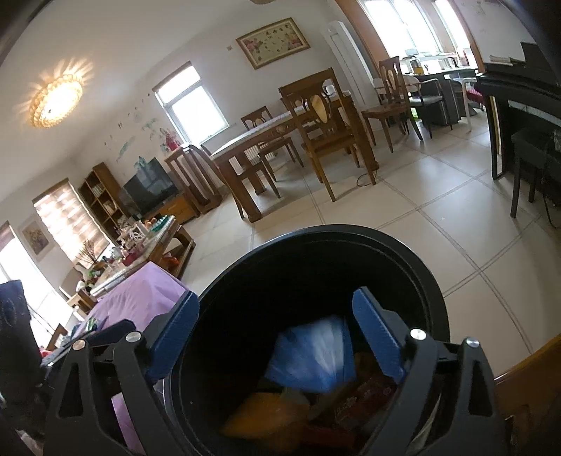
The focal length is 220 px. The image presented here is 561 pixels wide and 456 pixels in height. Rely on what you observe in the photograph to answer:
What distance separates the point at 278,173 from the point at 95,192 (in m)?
3.72

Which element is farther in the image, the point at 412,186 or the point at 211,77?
the point at 211,77

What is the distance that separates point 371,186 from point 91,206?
5021mm

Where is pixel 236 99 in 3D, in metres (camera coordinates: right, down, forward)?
(-0.623, -2.103, 2.851)

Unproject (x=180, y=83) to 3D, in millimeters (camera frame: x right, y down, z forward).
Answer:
(-1580, -2502, 2677)

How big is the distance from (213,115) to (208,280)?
2685 millimetres

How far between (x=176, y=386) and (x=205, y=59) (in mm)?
3848

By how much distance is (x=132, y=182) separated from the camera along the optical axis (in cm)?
328.6

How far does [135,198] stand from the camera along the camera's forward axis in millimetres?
3434

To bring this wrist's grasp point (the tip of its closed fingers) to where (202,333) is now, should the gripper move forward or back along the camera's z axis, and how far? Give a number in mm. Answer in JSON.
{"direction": "forward", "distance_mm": 114}

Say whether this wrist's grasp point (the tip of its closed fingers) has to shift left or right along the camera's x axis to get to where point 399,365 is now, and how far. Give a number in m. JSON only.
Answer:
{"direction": "right", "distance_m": 0.046}

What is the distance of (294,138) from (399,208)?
2102 mm

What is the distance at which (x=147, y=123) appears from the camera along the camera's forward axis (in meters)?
2.96

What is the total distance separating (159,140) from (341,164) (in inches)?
119.84

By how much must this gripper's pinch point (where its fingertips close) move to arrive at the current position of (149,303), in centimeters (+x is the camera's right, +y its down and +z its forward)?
(-22.7, 8.7, 19.7)

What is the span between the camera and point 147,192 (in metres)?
3.37

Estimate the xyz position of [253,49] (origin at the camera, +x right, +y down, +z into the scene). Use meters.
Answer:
(-0.345, -2.826, 2.387)

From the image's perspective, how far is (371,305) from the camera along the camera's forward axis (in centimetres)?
9.6

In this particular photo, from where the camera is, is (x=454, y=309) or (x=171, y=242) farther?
(x=171, y=242)

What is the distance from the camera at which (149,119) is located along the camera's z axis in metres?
2.92

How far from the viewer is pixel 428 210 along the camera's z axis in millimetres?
1123

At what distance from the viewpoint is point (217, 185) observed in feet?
11.56

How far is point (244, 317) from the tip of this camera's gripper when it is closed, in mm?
173

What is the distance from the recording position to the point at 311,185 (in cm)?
220.0

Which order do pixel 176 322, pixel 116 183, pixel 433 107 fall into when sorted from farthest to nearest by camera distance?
pixel 116 183 → pixel 433 107 → pixel 176 322

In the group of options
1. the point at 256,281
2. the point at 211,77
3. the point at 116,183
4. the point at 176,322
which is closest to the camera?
the point at 176,322
